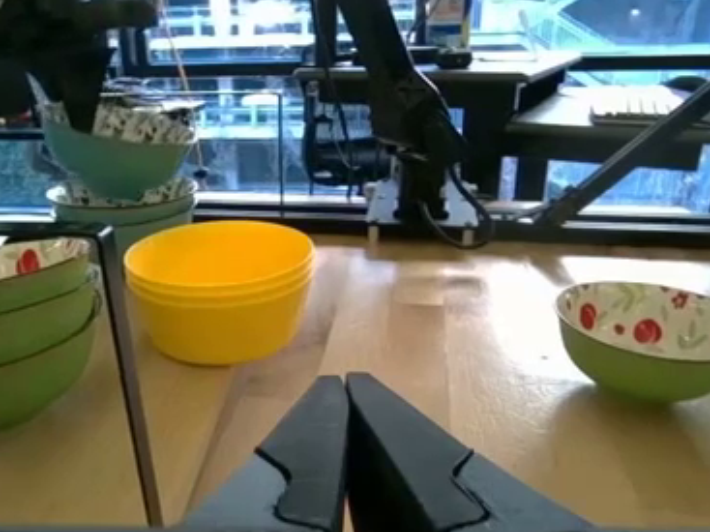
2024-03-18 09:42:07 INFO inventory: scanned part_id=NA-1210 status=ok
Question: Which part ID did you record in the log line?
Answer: The part ID in the log line is NA-1210.

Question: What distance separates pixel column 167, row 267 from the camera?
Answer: 40.7 centimetres

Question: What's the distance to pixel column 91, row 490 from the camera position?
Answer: 26.9 centimetres

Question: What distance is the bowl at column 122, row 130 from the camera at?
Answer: 49.8 centimetres

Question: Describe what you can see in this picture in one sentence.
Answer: Several stacks of colourful bowls and a single patterned bowl sit on a wooden table in front of my closed gripper, with a robot arm, desks and large windows behind them.

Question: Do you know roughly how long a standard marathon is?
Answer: A standard marathon is about 42.2 kilometres long.

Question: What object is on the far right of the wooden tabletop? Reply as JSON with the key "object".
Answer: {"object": "bowl"}

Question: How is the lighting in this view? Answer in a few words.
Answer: Bright daylight from the windows, with glare.

